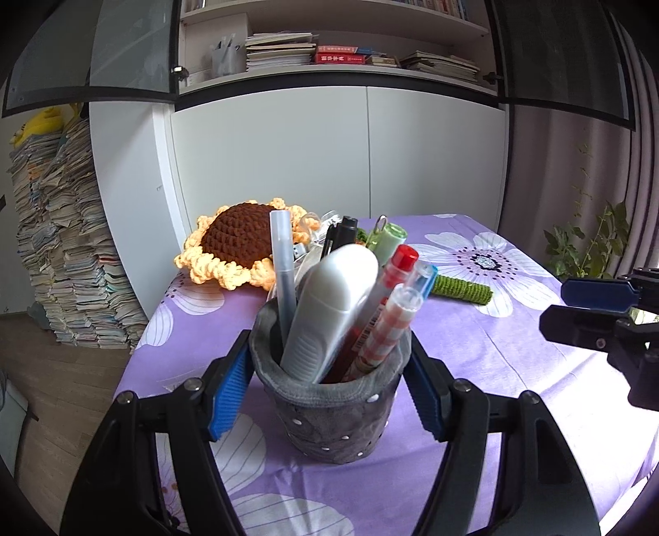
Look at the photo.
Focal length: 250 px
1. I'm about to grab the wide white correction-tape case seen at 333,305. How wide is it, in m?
0.017 metres
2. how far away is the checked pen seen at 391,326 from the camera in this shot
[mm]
73 millimetres
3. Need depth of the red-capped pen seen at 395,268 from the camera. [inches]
3.0 inches
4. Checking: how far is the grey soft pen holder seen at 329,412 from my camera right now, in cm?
7.9 centimetres
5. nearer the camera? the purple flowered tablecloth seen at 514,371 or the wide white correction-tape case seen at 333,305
the wide white correction-tape case
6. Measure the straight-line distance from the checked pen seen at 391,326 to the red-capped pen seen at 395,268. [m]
0.018 metres
